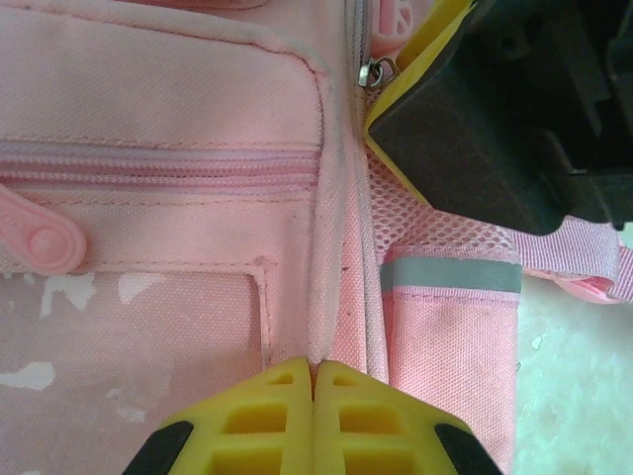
Please determine whether pixel column 55, row 282 is closer to the camera than pixel column 522, row 453.
Answer: Yes
Please determine whether pixel column 275, row 403 is closer to the camera than pixel column 33, row 437.
Answer: Yes
please estimate depth for pixel column 468, row 352
[m] Reply in plain English.
Answer: The range from the camera to pixel column 468, row 352 is 0.113 m.
distance camera pixel column 174, row 400
[m] Reply in plain English.
Answer: From the viewpoint of this photo, pixel column 174, row 400 is 0.103 m away.
depth from camera for pixel column 210, row 87
[m] Reply in plain English.
Answer: The scene depth at pixel column 210, row 87 is 0.094 m.
Work out how far pixel column 522, row 453 is from pixel column 55, row 282. [m] Reply in plain English.
Answer: A string stretched from pixel column 522, row 453 to pixel column 55, row 282 would measure 0.194 m.
